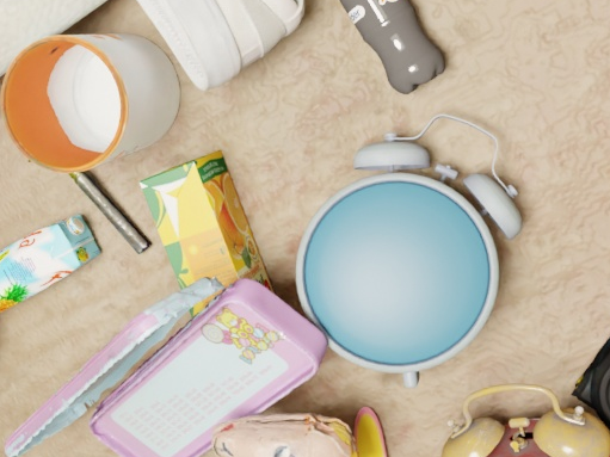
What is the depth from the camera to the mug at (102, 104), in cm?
70.0
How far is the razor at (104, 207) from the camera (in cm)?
75.7
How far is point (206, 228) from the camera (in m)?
0.703
